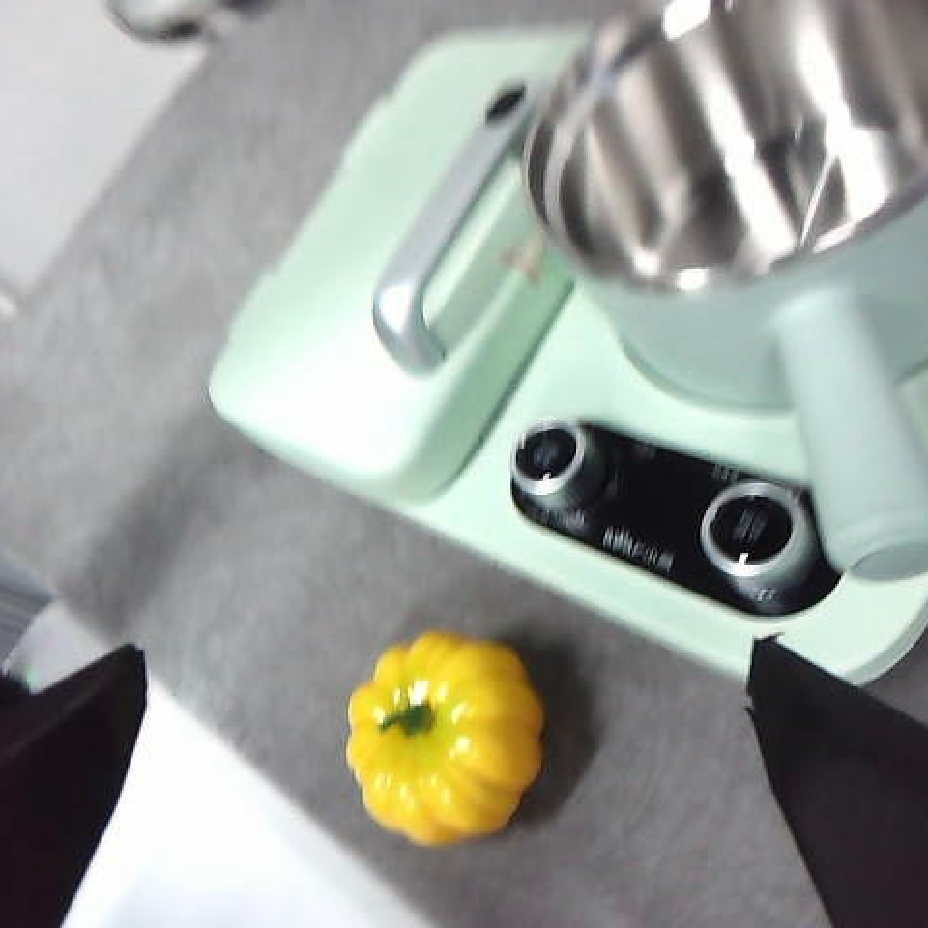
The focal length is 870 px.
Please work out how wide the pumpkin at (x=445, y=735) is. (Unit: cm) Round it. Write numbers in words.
eight centimetres

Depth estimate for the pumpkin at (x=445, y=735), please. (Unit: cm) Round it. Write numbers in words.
thirty-four centimetres

